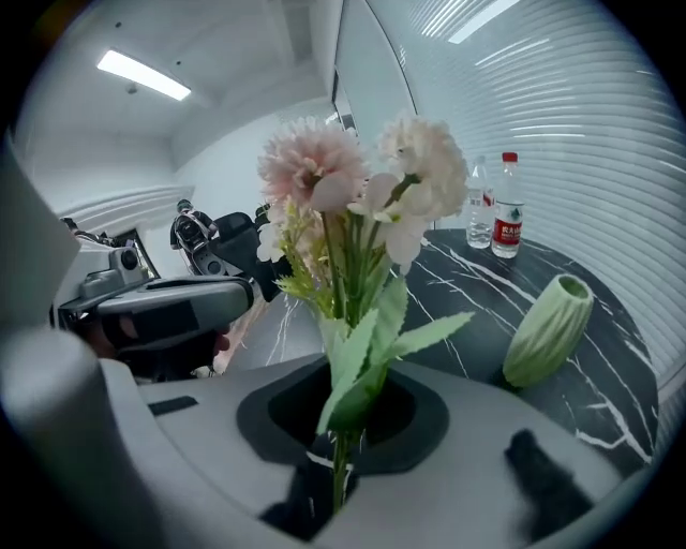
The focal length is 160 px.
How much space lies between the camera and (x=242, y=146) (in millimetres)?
2019

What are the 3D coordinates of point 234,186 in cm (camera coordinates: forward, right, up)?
(229.3, -195.2, 152.3)

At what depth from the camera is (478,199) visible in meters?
0.293

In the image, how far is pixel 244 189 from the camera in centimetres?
234.9

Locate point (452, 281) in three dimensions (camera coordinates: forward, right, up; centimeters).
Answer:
(28.7, 21.1, -1.6)

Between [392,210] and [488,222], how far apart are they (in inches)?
15.47

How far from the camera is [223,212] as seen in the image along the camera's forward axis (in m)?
2.470

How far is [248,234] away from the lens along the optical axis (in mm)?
1217

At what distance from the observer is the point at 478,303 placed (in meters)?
0.223

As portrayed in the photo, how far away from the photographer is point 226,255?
1.014 metres

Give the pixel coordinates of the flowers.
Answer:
[353,204]

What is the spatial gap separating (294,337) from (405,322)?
0.198 m

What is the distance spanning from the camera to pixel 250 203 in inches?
97.04

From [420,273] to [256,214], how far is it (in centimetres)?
299.1

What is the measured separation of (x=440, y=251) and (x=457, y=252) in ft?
0.146

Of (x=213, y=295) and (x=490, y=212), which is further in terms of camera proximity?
(x=490, y=212)

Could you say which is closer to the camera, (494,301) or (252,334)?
(494,301)

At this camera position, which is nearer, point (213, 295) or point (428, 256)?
point (213, 295)
